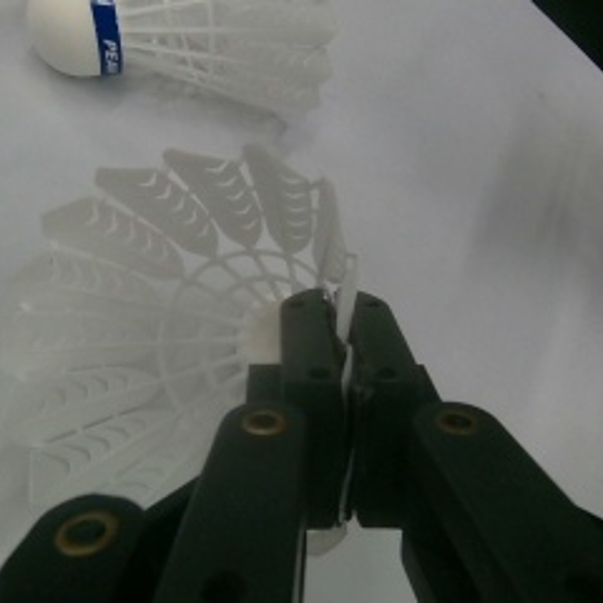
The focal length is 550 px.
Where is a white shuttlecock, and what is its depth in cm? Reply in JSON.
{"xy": [242, 46], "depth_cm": 15.2}
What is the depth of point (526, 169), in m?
0.255
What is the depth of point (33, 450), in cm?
9.8
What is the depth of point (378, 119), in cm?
21.9
